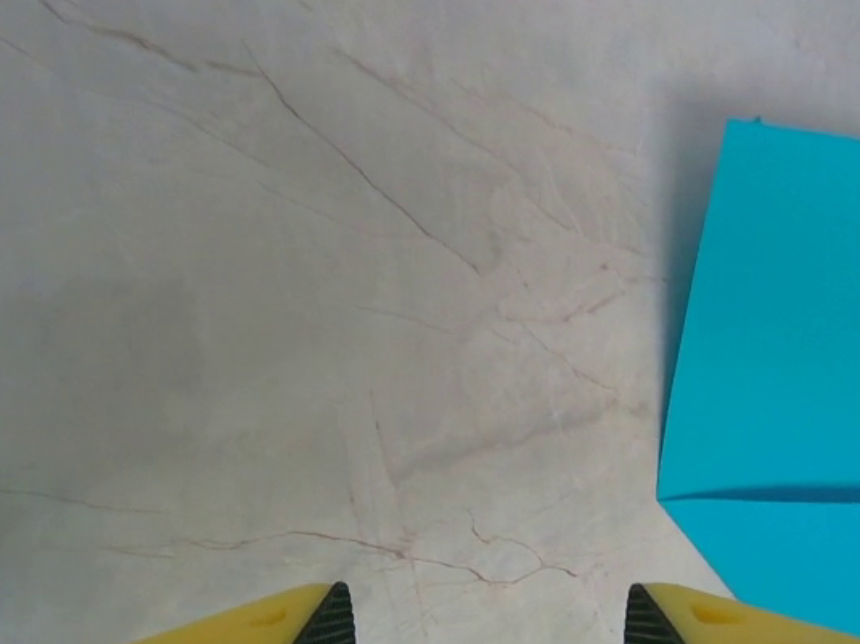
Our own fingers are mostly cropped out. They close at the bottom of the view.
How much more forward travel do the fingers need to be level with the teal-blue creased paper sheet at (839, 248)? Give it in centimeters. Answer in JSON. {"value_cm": 11.1}
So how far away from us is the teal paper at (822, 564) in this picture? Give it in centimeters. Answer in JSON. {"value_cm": 20.0}
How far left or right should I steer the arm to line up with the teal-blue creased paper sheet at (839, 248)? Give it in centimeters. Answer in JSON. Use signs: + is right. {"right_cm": 10.3}
